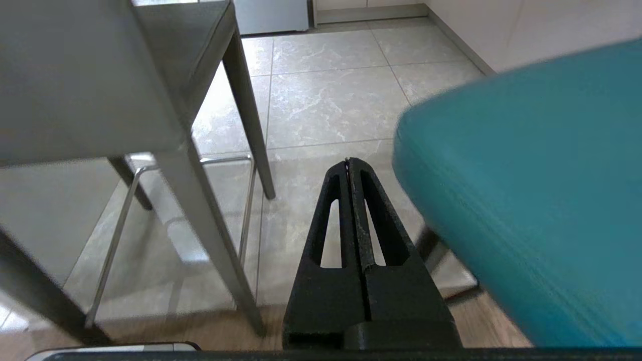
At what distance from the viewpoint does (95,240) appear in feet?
3.094

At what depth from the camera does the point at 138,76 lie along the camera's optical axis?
0.298m

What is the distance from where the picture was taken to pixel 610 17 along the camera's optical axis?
825 mm

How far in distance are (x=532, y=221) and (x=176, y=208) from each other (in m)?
1.014

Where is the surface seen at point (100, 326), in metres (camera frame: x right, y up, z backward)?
(-0.530, -0.343, -0.764)

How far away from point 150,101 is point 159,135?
0.042 m

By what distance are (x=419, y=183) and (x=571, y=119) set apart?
12.1cm

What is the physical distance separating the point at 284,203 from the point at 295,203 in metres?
0.036

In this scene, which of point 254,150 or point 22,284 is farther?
point 254,150

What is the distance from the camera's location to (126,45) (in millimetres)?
277

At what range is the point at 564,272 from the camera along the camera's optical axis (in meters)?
0.165

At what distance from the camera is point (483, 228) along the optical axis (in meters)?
0.201

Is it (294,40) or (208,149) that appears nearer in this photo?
(208,149)

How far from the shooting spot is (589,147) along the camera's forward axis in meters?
0.217

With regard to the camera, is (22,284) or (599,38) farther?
(599,38)

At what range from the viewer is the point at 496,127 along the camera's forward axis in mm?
240

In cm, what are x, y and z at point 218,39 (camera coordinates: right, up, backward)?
(-17.0, 23.3, -52.4)
